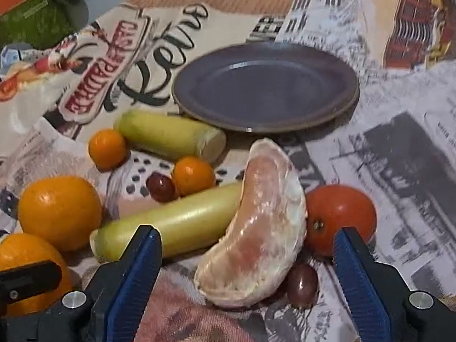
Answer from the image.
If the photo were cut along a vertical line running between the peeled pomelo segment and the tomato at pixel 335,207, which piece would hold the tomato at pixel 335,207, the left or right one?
Right.

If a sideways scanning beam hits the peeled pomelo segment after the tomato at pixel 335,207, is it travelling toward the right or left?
Left.

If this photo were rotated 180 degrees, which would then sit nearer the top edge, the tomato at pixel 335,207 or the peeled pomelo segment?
The peeled pomelo segment.

